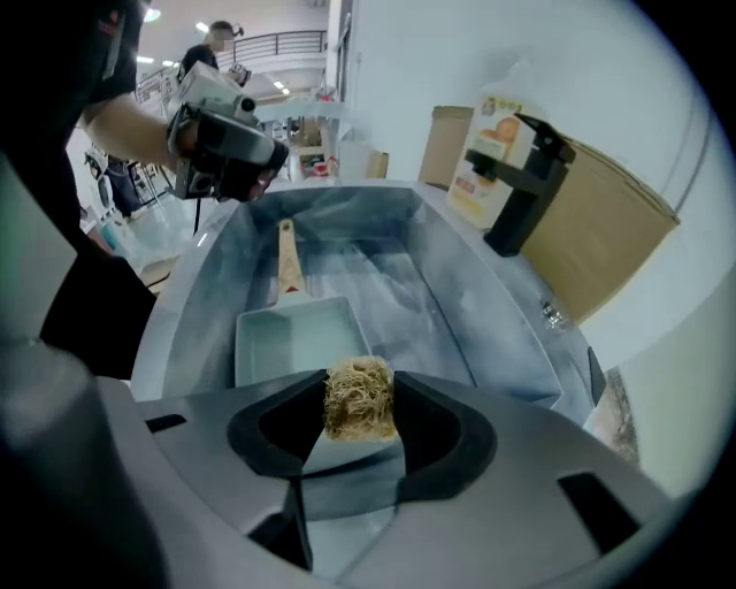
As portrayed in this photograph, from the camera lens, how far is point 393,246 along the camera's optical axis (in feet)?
1.356

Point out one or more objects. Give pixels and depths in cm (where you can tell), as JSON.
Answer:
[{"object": "steel sink", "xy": [460, 299], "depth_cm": 24.7}, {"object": "wooden handle", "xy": [284, 259], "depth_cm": 25.9}, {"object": "orange-printed carton", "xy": [495, 144]}, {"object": "black faucet", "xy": [518, 184]}, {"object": "pale rectangular pan", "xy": [293, 334], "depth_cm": 23.6}]

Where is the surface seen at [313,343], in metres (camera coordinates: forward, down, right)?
(0.233, 0.077, -0.074)

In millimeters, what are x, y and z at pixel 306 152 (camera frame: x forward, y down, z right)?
(1093, -1059, -458)

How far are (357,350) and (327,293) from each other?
0.114 m

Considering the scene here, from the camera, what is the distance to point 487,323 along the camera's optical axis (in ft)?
0.655

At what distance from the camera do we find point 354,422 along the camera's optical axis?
0.080 m

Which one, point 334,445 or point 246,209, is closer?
point 334,445

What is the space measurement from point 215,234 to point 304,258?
17.8 cm

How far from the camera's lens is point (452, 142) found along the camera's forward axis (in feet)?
1.154

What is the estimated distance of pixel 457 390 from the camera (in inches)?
2.40

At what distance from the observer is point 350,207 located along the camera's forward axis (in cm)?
34.5

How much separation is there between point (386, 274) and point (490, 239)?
0.645 feet

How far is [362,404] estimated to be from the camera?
8.1cm

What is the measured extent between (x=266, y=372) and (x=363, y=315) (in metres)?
0.166

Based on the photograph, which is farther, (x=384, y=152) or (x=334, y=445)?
(x=384, y=152)

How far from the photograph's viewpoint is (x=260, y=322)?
0.746ft

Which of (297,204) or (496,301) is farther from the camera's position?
(297,204)
